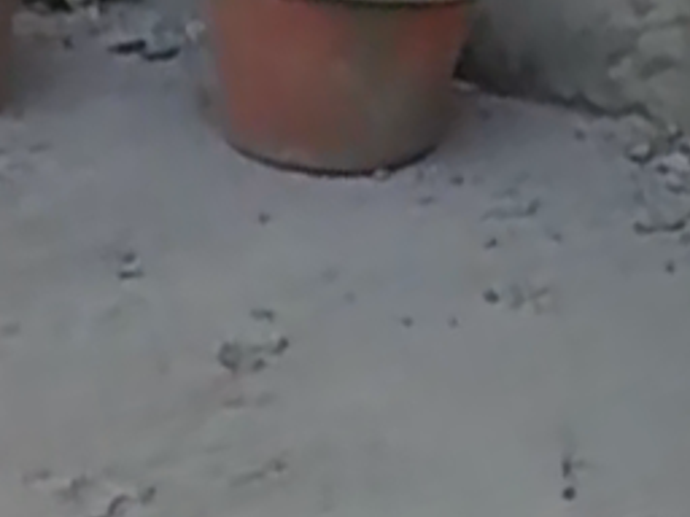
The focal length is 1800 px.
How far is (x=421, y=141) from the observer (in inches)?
54.92

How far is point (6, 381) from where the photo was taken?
103.9 cm

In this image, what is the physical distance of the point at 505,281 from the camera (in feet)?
3.973

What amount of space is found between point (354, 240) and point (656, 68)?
35.5cm

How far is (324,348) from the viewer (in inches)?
43.32

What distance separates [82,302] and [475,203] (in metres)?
0.335

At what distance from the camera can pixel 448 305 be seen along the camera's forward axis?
117.0cm

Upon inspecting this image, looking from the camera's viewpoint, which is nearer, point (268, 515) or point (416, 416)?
point (268, 515)

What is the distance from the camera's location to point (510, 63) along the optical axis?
1.485 m

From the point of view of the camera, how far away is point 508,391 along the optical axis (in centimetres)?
106.1

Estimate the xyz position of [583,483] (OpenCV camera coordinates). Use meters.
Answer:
(0.128, 0.120, 0.963)

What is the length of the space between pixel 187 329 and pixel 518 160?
1.342 feet

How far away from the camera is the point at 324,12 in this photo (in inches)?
50.96

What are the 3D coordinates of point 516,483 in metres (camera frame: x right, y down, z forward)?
(0.091, 0.120, 0.959)

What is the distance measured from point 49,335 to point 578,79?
57.4 cm

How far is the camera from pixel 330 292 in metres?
1.164

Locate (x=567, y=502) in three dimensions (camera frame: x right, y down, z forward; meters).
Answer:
(0.117, 0.128, 0.944)

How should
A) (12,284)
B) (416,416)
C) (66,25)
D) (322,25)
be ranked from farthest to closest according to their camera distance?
1. (66,25)
2. (322,25)
3. (12,284)
4. (416,416)

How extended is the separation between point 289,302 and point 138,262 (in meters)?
0.116

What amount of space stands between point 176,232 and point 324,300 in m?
0.151

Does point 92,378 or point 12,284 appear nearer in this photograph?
point 92,378

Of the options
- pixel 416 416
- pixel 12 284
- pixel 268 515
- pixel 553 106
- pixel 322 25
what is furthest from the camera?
pixel 553 106
